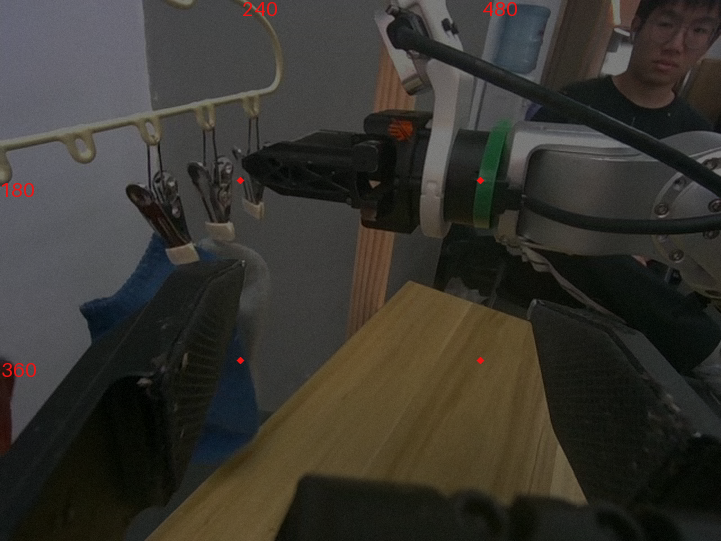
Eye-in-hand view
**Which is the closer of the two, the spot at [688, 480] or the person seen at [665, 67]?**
The spot at [688, 480], by the look of it.

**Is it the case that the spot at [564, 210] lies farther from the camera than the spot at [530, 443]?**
Nope

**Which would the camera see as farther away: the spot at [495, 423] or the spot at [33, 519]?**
I'd go with the spot at [495, 423].

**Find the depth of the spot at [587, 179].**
0.199 m, roughly.

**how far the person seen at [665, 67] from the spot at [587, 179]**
Roughly 0.929 m.

